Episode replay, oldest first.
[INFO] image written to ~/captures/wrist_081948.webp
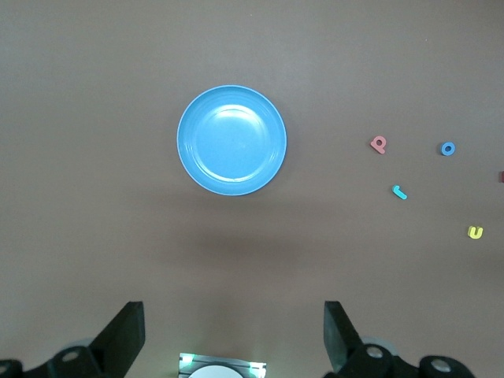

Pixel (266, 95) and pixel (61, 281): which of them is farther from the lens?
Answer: Pixel (61, 281).
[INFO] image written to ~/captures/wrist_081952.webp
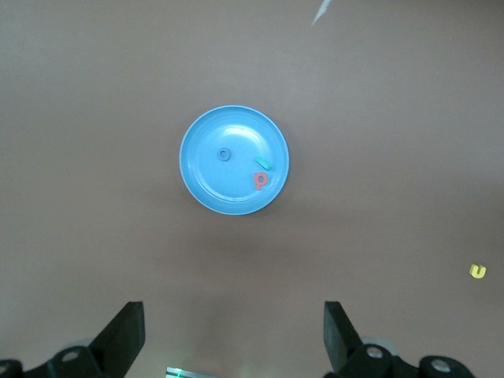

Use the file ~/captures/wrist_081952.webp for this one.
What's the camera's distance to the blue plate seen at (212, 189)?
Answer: Roughly 57.8 cm.
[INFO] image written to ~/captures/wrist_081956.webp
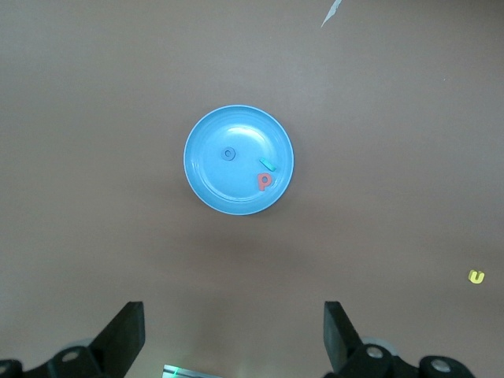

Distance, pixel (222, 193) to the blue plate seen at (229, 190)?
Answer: Roughly 1.5 cm.
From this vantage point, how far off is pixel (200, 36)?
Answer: Roughly 53.1 cm.
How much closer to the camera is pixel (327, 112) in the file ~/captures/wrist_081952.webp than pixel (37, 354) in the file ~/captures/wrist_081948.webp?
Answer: 13.9 cm.
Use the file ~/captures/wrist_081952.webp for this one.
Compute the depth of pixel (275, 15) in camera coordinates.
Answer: Roughly 52.1 cm.
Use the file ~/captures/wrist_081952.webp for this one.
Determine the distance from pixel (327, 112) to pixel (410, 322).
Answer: Roughly 45.6 cm.
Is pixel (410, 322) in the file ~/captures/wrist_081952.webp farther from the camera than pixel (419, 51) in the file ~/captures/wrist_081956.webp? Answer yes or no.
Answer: Yes.
